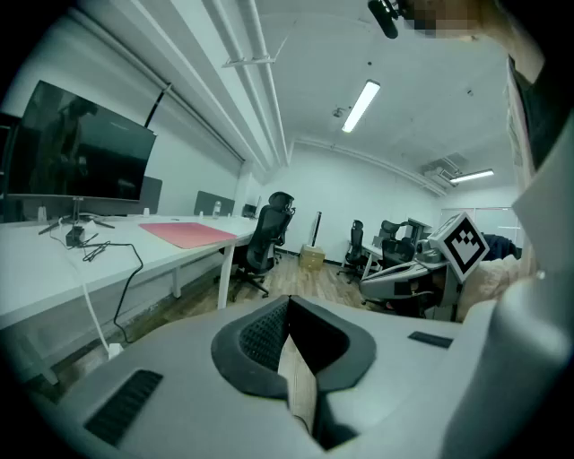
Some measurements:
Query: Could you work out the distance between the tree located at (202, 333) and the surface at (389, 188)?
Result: Not in view.
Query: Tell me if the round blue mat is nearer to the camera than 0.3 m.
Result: Round blue mat not visible.
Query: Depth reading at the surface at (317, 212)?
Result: Approx. 3.09 m.
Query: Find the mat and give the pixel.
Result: (188, 234)
